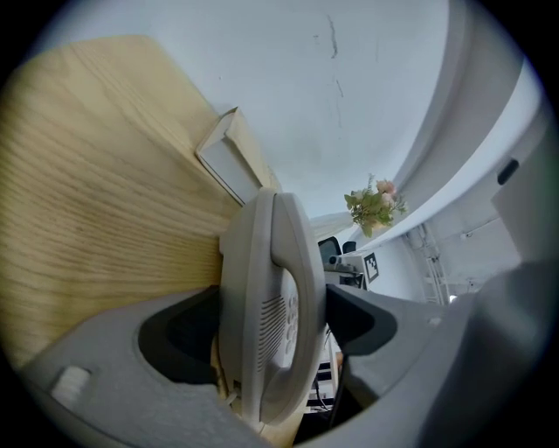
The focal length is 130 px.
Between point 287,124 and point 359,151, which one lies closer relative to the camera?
point 287,124

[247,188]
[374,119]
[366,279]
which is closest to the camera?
[247,188]

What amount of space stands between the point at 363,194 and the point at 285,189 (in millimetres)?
260

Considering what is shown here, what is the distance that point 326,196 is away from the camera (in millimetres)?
572

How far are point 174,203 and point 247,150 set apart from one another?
111 mm

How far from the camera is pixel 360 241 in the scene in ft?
5.512

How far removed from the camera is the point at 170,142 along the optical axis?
0.299ft

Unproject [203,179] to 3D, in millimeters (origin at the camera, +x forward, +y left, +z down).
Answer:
(129, 82, -47)

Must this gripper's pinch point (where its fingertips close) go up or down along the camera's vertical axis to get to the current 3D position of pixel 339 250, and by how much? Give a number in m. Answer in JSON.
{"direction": "down", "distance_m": 0.181}

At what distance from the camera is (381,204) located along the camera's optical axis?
293 mm

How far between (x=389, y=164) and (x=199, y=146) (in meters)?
0.644

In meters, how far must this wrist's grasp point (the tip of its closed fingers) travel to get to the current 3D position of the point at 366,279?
0.185

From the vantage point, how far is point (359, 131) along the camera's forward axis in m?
0.290

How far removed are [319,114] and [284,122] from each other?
0.272 feet

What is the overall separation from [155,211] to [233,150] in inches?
3.73

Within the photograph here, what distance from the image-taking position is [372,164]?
41.8cm

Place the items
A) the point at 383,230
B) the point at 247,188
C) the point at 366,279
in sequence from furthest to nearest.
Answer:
the point at 383,230 > the point at 366,279 > the point at 247,188

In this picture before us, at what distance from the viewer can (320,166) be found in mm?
397

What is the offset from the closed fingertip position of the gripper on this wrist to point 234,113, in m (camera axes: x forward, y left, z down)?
(0.049, 0.074, -0.218)

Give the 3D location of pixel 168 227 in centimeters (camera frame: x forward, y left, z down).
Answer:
(8.0, 8.0, 0.3)

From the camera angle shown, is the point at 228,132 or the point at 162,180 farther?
the point at 228,132

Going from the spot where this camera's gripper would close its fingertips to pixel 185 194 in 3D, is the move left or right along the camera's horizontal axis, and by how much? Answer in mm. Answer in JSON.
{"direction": "left", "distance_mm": 90}

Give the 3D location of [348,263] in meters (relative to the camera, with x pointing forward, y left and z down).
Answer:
(0.233, -0.138, 0.080)

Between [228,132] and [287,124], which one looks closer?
[228,132]

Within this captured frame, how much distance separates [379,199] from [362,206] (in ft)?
0.183

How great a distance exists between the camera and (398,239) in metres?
2.433

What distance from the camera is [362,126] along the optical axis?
0.274 meters
